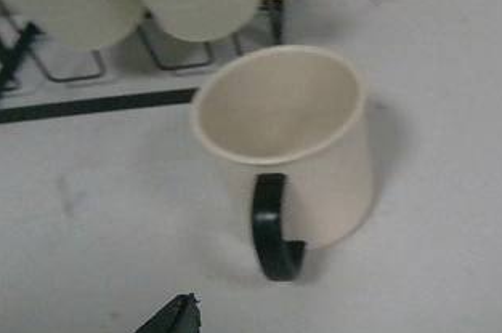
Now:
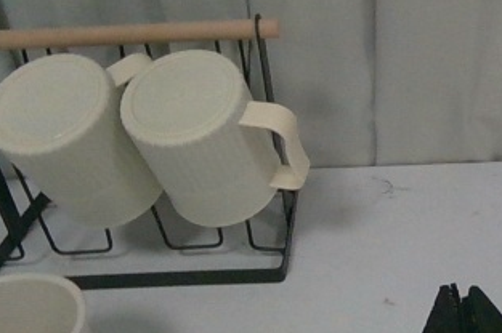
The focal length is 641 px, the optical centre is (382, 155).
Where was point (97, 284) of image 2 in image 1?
[94, 107]
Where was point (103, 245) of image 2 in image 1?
[95, 70]
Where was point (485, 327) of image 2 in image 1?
on the gripper
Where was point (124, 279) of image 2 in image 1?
[119, 101]
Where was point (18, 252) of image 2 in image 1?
[13, 83]
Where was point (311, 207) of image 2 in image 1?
[299, 23]
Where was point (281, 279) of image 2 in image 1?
hidden
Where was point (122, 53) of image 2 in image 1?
out of view
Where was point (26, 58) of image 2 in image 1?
out of view
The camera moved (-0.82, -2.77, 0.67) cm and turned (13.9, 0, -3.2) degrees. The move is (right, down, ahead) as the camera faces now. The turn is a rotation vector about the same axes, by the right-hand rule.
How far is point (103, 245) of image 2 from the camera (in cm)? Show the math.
Same point in image 1: (95, 70)
Lens distortion: small
Corrected for the turn = (95, 70) rotated by (-13.9, 0, 3.2) degrees = (97, 210)
Parallax in y = 210 - 245 = -35 px
Pixels from centre = 210 - 155 = 55 px
Depth = (focal length * move down - pixels from centre * move ahead) / parallax = (641 * (-2.77) - 55 * 0.67) / (-35) = (-1775.57 - 36.85) / (-35) = -1812.42 / (-35) = 51.8 cm
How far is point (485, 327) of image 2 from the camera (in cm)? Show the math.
Same point in image 1: it moves with the camera, so can't triangulate
Depth by eye ~ 8.5 cm
